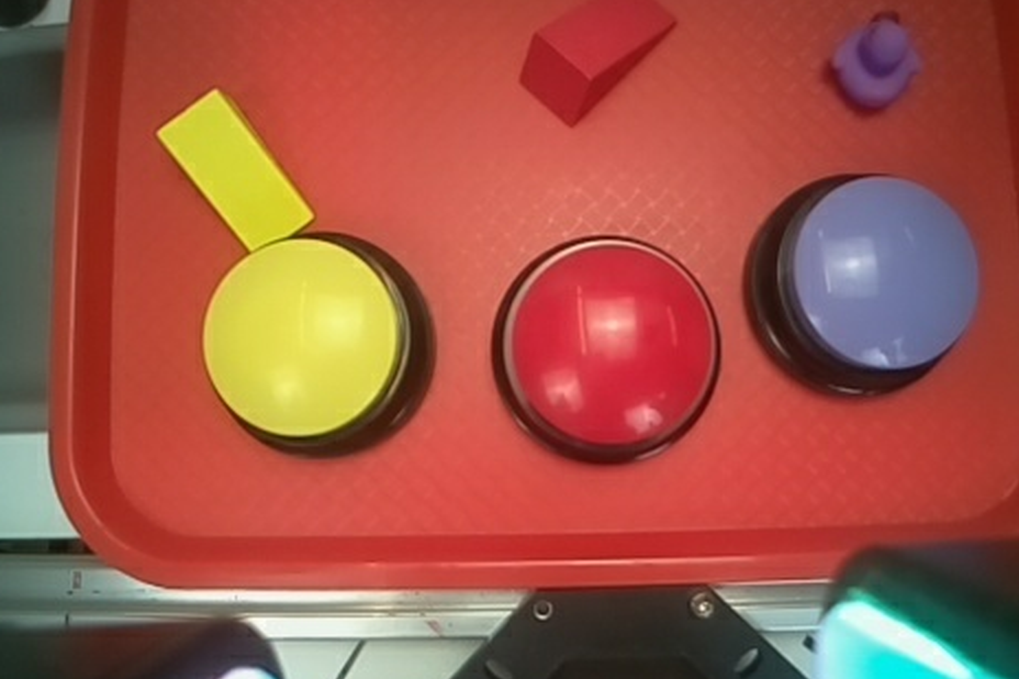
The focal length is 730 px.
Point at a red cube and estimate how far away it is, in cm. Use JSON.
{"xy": [596, 49], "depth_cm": 27.8}
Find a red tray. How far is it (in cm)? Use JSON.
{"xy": [119, 460], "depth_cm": 28.4}
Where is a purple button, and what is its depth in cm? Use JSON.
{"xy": [864, 280], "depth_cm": 25.5}
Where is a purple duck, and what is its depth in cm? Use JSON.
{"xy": [879, 60], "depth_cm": 27.6}
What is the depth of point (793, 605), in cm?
28.7
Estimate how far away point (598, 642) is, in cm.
26.3
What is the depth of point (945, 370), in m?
0.291
